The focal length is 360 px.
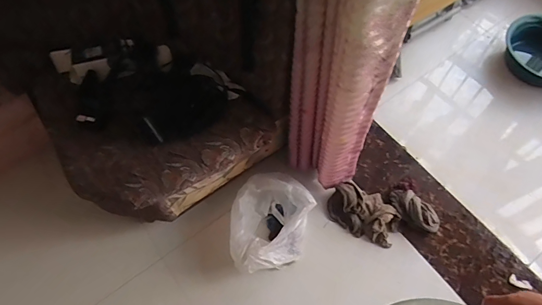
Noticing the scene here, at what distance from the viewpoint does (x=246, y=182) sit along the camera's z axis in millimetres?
1332

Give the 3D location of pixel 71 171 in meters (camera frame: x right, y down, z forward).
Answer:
(-0.575, 0.053, 1.051)

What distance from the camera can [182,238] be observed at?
1.298 meters

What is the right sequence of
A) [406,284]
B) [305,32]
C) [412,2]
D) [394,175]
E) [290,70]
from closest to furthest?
[412,2]
[305,32]
[290,70]
[406,284]
[394,175]

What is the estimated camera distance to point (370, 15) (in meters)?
0.694

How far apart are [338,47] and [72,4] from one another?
790 millimetres

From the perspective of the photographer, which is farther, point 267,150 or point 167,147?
point 267,150

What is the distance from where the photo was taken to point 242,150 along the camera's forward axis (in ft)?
3.500

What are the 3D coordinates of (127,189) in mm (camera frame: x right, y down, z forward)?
(-399, 102, 1014)

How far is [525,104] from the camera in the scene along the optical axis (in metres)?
2.030

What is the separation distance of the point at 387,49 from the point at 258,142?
0.466m

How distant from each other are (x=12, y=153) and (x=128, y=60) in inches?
27.66

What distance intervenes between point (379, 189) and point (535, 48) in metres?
1.163

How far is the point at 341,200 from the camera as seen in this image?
4.370 feet

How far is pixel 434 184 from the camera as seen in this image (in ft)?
4.640

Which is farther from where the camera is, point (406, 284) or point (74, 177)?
point (406, 284)

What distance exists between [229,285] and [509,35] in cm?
170.6

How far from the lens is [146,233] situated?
1.329 m

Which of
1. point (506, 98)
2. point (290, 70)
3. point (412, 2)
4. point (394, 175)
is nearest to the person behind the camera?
point (412, 2)

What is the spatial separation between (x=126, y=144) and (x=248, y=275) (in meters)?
0.589

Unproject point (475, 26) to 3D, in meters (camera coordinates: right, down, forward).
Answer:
(1.060, -0.651, 1.892)

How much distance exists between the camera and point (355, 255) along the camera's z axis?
4.179 feet

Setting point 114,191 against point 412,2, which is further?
point 114,191
